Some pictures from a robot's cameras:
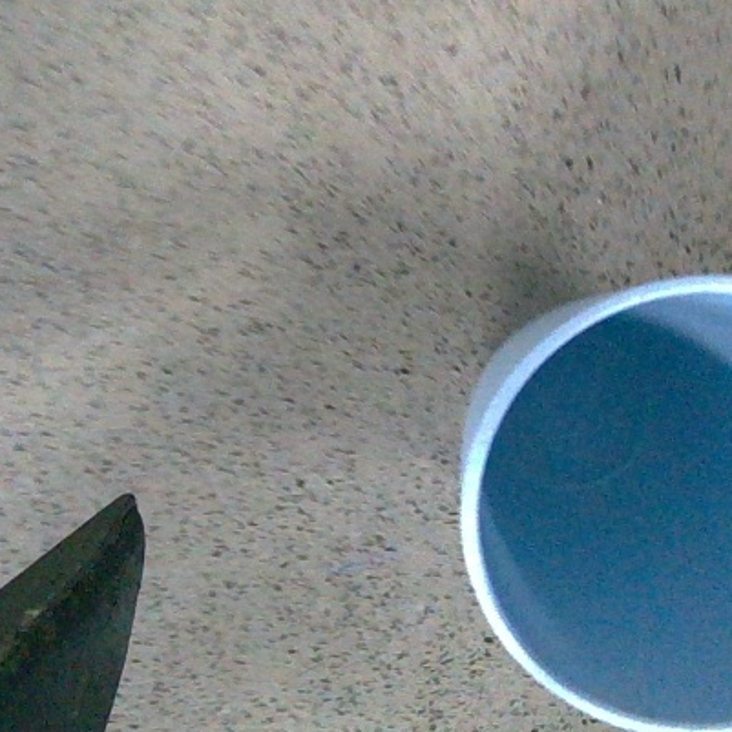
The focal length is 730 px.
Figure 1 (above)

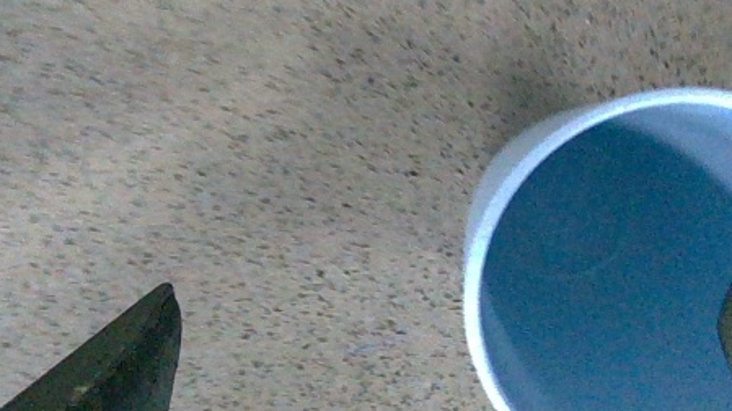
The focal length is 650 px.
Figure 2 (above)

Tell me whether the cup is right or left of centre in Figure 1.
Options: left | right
right
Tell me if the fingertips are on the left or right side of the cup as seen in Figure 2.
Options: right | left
left
